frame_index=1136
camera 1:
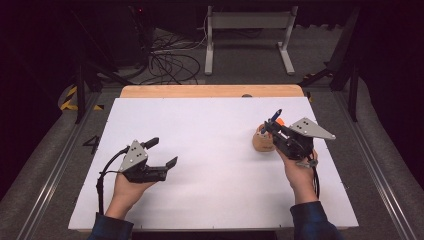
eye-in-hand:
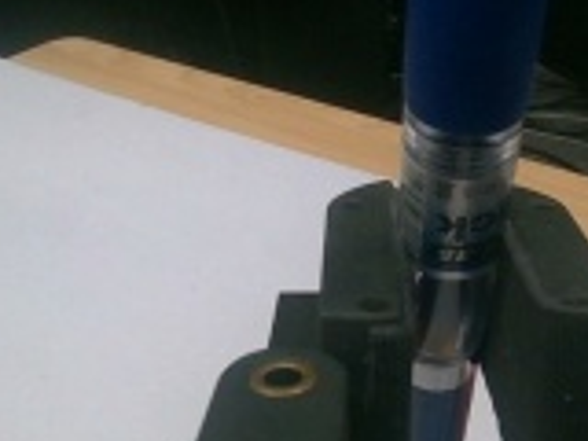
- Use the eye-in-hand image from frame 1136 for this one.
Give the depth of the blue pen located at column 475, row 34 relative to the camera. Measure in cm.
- About 6.0cm
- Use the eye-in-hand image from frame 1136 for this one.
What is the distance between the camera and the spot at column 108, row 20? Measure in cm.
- About 138.5cm
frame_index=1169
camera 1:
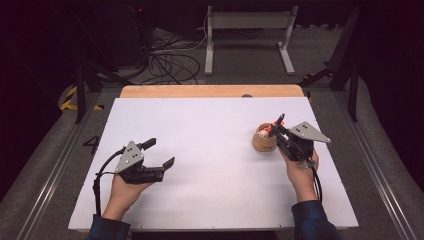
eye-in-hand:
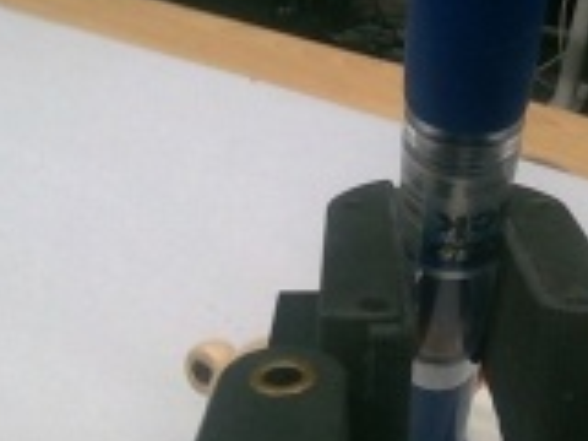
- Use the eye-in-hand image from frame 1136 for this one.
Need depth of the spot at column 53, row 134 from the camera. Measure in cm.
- About 51.9cm
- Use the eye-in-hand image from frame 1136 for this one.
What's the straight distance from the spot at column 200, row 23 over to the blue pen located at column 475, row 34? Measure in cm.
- About 153.7cm
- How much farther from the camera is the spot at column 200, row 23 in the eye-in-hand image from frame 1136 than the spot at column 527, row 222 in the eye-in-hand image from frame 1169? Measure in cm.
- 146.1cm
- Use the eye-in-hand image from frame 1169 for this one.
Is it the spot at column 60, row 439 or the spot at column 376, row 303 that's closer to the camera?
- The spot at column 376, row 303
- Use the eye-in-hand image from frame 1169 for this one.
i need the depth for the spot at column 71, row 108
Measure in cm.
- About 40.1cm
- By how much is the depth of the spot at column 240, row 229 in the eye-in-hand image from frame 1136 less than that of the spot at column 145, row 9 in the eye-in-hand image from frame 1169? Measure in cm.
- 11.9cm
